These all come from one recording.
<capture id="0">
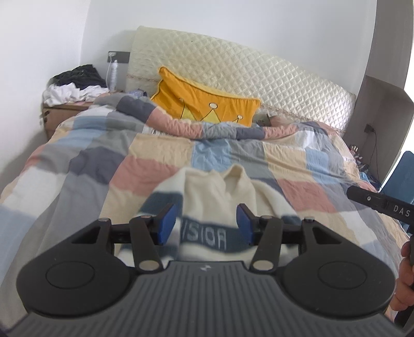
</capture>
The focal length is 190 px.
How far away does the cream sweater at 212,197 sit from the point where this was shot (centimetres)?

Close to 52.5 cm.

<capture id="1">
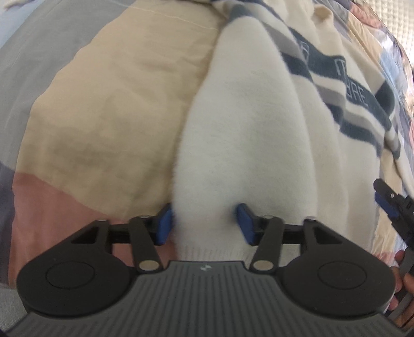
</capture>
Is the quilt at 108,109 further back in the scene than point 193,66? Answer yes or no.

no

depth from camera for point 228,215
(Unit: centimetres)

I'd say 14.0 cm.

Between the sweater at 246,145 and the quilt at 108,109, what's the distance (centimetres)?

Close to 12.7 cm.

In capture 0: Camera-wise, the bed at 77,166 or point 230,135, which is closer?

The bed at 77,166, I think.

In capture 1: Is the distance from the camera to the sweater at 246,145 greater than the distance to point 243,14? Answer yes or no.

no

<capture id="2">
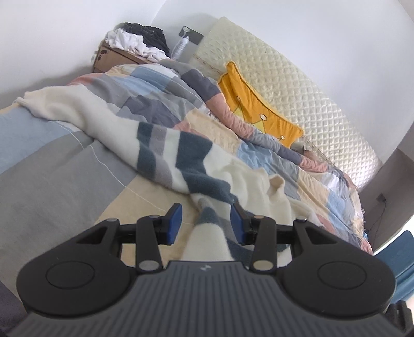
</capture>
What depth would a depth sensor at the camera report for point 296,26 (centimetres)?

Close to 104.1 cm.

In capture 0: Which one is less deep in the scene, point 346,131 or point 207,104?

It's point 207,104.

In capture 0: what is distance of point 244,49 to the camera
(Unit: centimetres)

Its depth is about 110.8 cm.

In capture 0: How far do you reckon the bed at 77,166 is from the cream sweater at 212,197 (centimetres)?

Close to 41.0 cm.

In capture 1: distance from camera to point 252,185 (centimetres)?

I'd say 14.2 cm.

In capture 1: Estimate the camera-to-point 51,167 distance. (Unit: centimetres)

Approximately 13.7 cm.

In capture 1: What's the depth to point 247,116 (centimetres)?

14.9 cm.

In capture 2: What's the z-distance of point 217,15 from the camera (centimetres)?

Roughly 111.3 cm from the viewpoint.

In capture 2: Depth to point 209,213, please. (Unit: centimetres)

Looks like 31.8 cm.

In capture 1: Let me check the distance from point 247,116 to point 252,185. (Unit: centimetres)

About 5.5 cm, straight-line.

